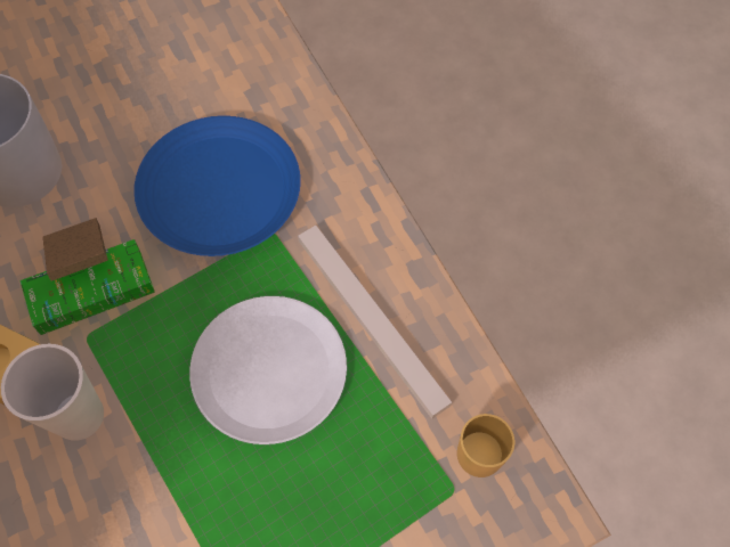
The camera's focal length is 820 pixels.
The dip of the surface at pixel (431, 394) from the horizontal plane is 0 degrees.
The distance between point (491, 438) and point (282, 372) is 0.20 meters.
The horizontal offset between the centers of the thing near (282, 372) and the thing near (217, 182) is 0.21 meters.
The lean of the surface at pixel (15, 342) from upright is 90 degrees.
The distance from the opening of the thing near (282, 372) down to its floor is 0.01 meters.
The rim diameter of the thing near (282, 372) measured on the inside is 0.14 meters.
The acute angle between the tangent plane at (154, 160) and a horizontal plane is 37 degrees.
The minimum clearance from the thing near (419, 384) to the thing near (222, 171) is 0.02 meters.
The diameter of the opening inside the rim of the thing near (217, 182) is 0.17 meters.
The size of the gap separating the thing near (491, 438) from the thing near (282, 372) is 0.12 meters.
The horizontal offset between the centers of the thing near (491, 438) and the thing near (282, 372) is 0.21 meters.
